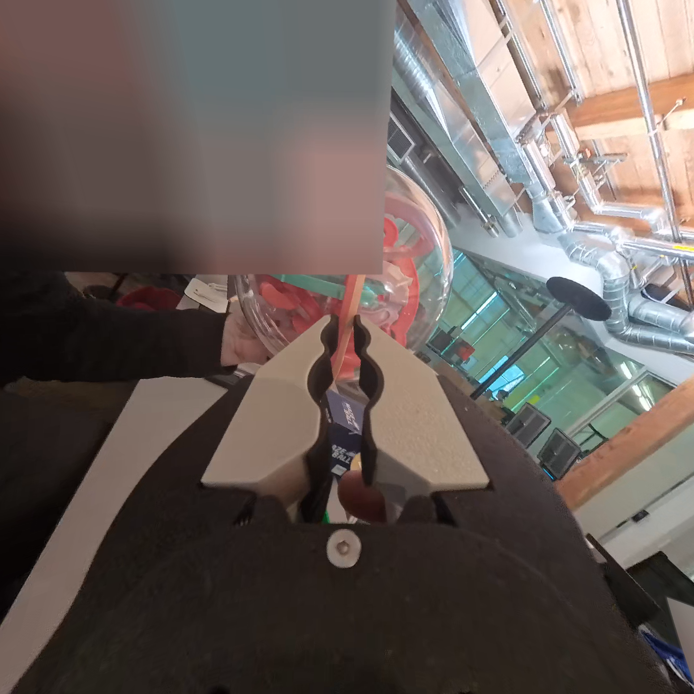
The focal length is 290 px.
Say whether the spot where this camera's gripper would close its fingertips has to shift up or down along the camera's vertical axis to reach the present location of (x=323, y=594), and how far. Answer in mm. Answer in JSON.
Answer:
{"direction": "down", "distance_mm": 52}

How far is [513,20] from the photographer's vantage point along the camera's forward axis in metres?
2.349

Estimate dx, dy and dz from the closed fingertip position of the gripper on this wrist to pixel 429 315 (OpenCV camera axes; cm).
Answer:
(5.0, -0.4, 2.4)

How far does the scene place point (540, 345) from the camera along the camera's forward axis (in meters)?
4.954

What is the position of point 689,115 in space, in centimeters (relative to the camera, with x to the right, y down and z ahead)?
(212.3, -143.7, 180.7)

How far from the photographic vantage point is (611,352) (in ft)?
12.845

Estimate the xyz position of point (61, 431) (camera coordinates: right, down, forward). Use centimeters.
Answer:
(-47.2, 14.0, 48.2)

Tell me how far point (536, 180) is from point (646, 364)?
2.476 m

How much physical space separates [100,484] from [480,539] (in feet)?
1.989

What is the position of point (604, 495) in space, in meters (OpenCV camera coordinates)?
(2.658, 1.526, 3.001)

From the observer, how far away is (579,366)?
177.95 inches

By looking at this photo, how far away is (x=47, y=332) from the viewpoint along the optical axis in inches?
13.55

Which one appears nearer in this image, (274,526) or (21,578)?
(274,526)

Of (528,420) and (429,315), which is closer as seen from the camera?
(429,315)

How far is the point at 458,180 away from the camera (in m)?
3.909

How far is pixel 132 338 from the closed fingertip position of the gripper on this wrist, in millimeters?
356

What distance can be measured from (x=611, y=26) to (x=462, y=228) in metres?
2.913

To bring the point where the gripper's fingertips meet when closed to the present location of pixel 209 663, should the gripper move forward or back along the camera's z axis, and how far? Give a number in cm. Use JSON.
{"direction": "back", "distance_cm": 11.4}

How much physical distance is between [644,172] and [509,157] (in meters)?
1.216

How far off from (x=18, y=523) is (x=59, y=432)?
14.8 cm

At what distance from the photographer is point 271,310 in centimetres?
16.1

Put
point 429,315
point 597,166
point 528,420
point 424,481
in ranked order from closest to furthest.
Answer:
point 424,481 → point 429,315 → point 528,420 → point 597,166

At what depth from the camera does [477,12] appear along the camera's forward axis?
2010 millimetres

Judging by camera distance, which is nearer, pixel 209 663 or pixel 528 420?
pixel 209 663

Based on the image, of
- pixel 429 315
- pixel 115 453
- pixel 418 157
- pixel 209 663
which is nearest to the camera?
pixel 209 663

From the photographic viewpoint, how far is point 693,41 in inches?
69.28

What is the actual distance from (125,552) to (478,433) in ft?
0.258
